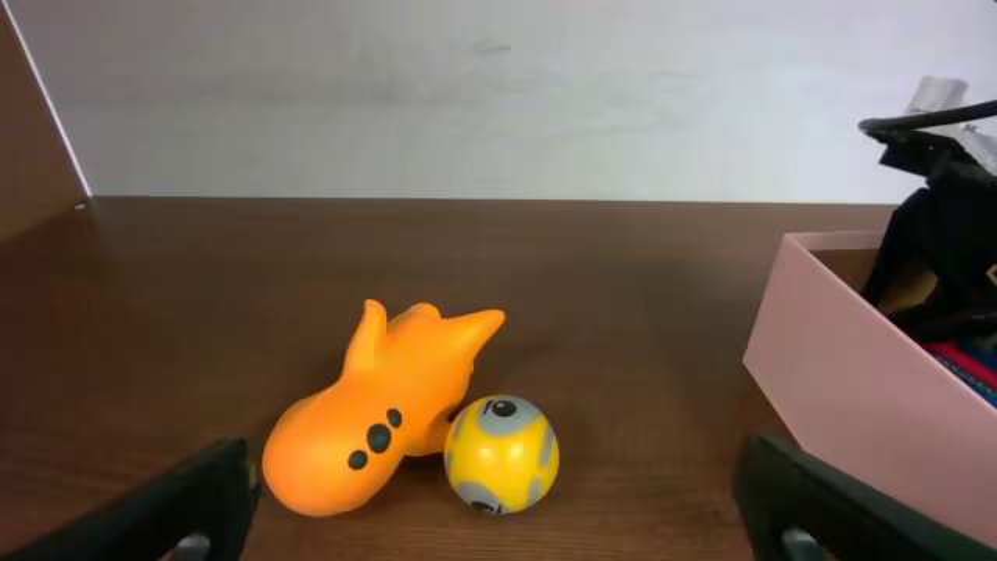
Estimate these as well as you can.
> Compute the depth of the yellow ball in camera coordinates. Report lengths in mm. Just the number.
234
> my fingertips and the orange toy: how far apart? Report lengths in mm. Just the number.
170
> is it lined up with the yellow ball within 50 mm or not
no
